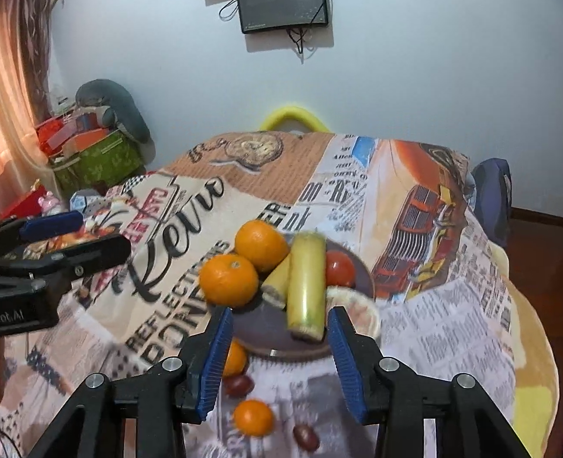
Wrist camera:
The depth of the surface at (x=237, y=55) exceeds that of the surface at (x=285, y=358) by 0.876 m.
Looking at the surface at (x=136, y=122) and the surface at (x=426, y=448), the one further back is the surface at (x=136, y=122).
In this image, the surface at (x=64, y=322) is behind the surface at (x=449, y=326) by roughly 0.046 m.
